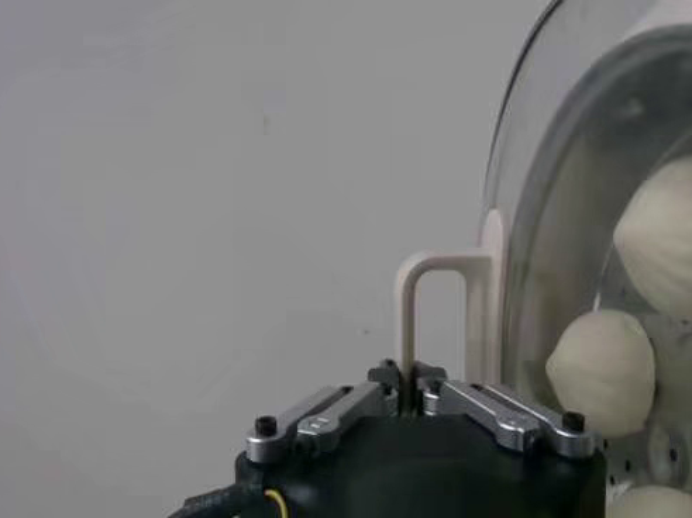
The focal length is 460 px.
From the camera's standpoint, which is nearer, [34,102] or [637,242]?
[637,242]

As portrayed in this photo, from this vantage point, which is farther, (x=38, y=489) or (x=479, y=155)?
(x=38, y=489)

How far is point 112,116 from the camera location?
549 millimetres

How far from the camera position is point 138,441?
55.1 centimetres

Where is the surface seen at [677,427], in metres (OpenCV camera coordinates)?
(0.177, 0.090, 0.232)

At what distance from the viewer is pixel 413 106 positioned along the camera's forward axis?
1.719 feet

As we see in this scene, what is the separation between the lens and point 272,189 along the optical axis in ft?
1.755

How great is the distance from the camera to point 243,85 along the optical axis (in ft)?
1.758

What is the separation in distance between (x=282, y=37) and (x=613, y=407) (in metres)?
0.492

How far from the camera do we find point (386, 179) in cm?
52.7

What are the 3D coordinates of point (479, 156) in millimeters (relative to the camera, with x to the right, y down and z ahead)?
(153, -116, 520)

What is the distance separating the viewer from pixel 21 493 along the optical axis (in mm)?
564

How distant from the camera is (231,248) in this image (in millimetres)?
539

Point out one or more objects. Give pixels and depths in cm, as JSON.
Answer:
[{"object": "handle", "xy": [427, 317], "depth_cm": 52.5}]

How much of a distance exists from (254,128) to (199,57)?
10.3 centimetres

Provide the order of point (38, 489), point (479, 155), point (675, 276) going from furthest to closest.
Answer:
point (38, 489) → point (479, 155) → point (675, 276)

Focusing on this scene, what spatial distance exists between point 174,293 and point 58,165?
0.653 ft

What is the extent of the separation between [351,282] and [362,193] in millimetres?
102
